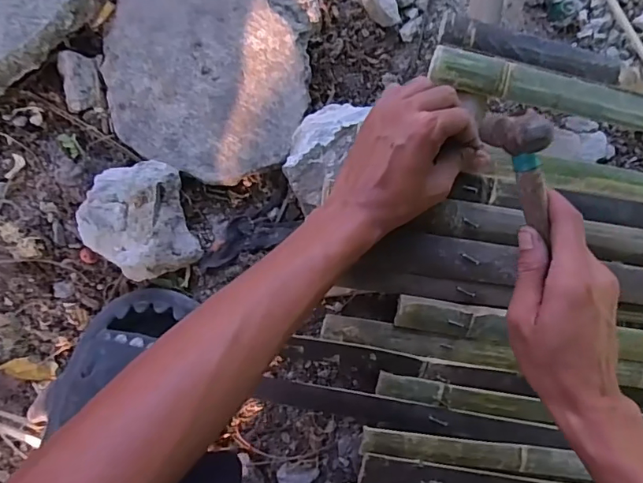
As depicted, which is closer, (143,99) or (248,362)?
(248,362)

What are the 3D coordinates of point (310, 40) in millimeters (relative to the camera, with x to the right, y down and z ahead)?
(-9, -195, 492)

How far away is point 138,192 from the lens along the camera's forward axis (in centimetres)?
44.4

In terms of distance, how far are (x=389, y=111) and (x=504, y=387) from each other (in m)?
0.27

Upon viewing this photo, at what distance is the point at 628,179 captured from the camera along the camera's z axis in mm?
458

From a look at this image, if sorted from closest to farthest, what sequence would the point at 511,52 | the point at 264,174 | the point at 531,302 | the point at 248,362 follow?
the point at 248,362 → the point at 531,302 → the point at 511,52 → the point at 264,174

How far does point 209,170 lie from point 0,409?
32.2cm

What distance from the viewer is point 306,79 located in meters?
0.48

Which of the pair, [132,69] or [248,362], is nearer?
[248,362]

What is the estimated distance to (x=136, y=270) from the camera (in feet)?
1.48

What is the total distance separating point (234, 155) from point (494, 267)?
26.2 centimetres

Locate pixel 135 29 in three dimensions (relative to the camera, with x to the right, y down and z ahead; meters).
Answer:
(-0.175, -0.199, 0.486)

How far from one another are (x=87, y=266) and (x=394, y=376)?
12.33 inches

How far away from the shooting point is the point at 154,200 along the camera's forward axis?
0.45m

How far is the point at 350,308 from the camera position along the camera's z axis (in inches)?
19.98

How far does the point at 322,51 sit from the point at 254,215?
17.7 centimetres

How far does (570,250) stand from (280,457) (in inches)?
14.12

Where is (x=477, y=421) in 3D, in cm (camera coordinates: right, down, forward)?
(14.9, 17.1, 45.4)

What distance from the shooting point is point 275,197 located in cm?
49.9

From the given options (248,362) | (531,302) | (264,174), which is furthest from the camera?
(264,174)

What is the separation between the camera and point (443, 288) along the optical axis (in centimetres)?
44.2

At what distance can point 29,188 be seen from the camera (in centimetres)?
47.0

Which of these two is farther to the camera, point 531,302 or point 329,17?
point 329,17
